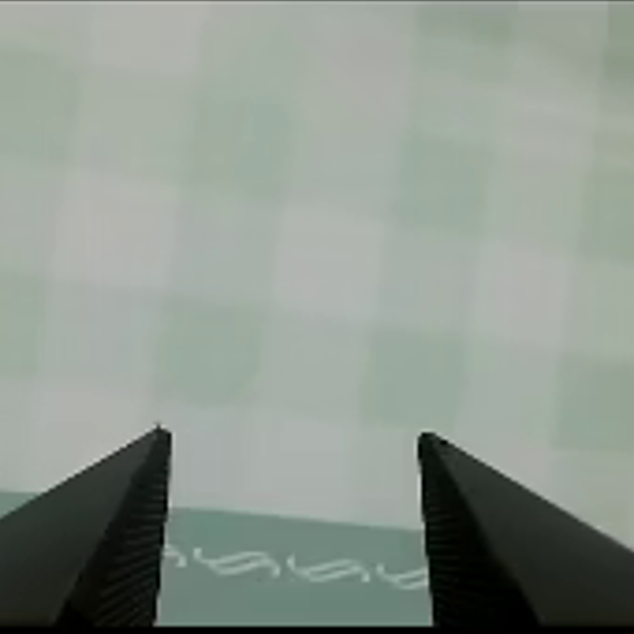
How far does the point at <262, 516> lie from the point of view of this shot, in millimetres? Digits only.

325

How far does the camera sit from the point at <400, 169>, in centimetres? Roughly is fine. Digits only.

34

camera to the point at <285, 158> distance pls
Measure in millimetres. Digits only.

329

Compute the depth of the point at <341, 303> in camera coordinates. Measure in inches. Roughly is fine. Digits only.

13

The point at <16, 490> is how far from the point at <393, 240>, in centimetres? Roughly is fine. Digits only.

16

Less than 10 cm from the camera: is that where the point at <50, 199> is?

no

